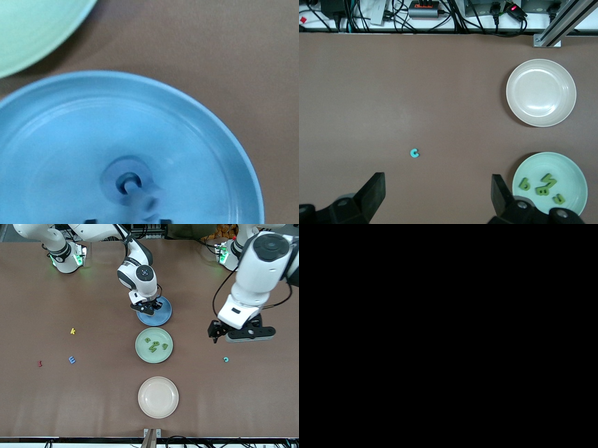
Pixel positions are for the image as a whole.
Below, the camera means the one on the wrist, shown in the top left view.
Estimate, in the real 3D scene, the distance from the round blue letter located at (128, 181) to the blue plate located at (5, 174). about 8.2 centimetres
Depth estimate for the round blue letter located at (128, 181), please. about 17.5 centimetres
How far away from the viewer does the blue plate located at (5, 174) sit? about 17.5 centimetres
Work out how far pixel (79, 132) is from the camera's viewpoint. about 17.4 centimetres
